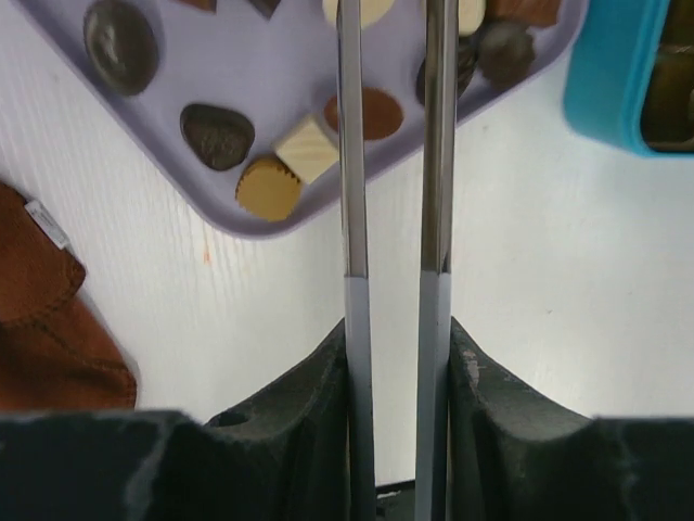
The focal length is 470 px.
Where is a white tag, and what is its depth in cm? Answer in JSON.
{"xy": [35, 208], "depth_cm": 21.9}
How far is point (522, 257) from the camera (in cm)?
30.0
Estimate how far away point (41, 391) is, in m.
0.24
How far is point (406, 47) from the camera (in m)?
0.23
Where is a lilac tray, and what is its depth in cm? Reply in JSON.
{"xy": [246, 64], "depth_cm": 21.5}
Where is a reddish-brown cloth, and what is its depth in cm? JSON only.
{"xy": [28, 355], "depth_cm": 24.0}
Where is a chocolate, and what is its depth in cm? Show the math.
Position in the image: (121, 48)
Opposite edges: (89, 56), (153, 35)
Span in pixels = sqrt((153 - 89)^2 + (56 - 35)^2) = 67 px
Actual span ≈ 2.6 cm
Distance = focal length * actual span / span in pixels = 470 * 2.6 / 67 = 18.2 cm
